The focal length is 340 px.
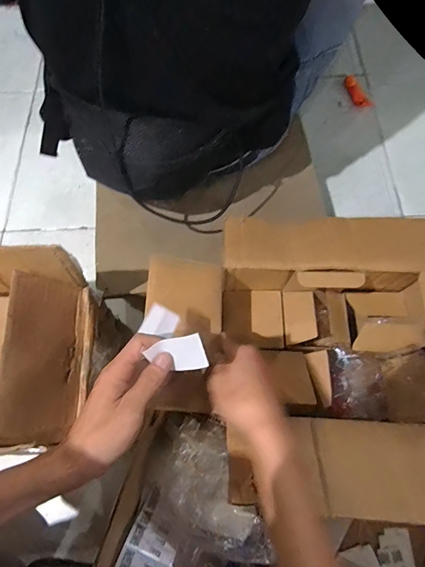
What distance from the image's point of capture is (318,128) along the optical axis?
768 mm

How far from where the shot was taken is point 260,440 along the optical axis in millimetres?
288

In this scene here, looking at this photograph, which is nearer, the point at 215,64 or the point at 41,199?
the point at 215,64

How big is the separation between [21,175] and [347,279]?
68.9 centimetres

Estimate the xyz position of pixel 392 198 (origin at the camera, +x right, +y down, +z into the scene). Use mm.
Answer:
(360, -168, 698)

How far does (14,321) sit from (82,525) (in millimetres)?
337

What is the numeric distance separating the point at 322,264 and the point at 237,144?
21.1 cm

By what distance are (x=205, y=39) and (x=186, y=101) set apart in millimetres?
66

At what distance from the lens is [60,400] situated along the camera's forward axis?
0.386 meters

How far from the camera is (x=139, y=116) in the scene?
1.409ft

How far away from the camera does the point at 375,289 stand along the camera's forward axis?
0.540 metres

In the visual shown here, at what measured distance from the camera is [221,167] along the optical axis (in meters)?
0.537

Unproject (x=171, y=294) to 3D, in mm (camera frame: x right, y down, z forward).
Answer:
(-52, 14, 429)

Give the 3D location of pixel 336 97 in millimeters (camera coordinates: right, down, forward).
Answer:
(280, -420, 794)

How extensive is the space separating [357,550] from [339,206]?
582mm

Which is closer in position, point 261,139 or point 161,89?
point 161,89

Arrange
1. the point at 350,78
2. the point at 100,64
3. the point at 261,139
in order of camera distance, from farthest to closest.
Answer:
the point at 350,78
the point at 261,139
the point at 100,64

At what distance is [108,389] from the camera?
0.283 meters

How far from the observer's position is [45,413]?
36.9 cm

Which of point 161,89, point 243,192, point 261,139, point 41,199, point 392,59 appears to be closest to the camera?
point 161,89

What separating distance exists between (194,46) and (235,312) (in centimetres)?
34.6

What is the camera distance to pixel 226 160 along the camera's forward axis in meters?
0.523

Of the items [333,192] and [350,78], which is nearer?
[333,192]
